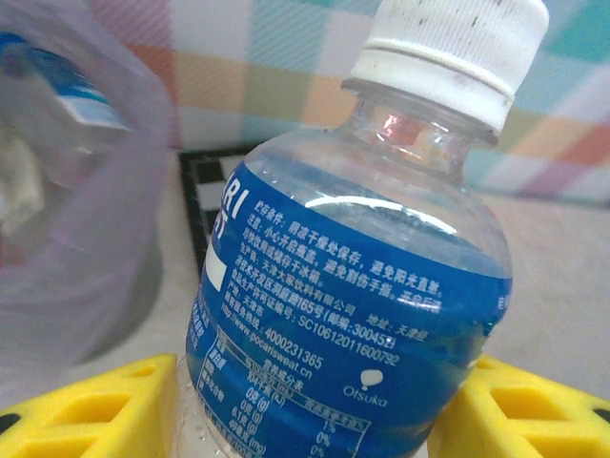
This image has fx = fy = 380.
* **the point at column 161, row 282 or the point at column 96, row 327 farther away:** The point at column 161, row 282.
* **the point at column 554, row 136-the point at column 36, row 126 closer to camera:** The point at column 36, row 126.
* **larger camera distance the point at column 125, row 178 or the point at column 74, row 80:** The point at column 74, row 80.
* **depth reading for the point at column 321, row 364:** 6.0 centimetres.
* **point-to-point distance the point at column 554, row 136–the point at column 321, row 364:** 67.3 centimetres.
